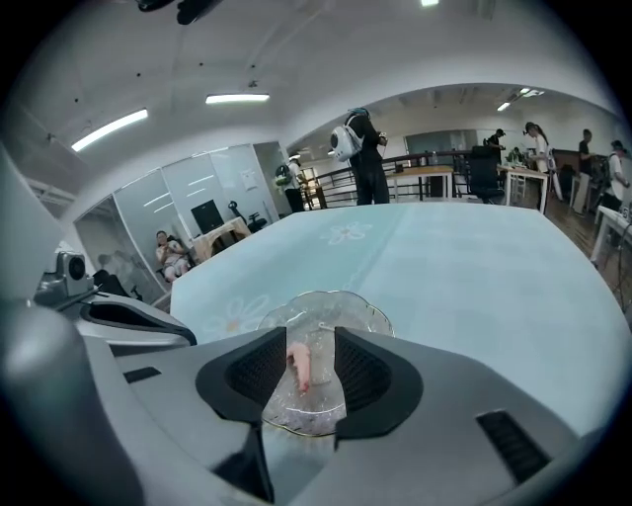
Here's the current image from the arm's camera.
hey which is further back, pixel (226, 292) or the shrimp located at (298, 363)
Pixel (226, 292) is further.
Please tell me the depth of the plate located at (367, 318) as seen from the camera.
That's 12.6 centimetres.
In this picture, how far from the camera is pixel (274, 196)?
Looks like 373.4 centimetres.
Assess if pixel (412, 198) is at a larger distance from the camera than pixel (272, 145).
Nope.
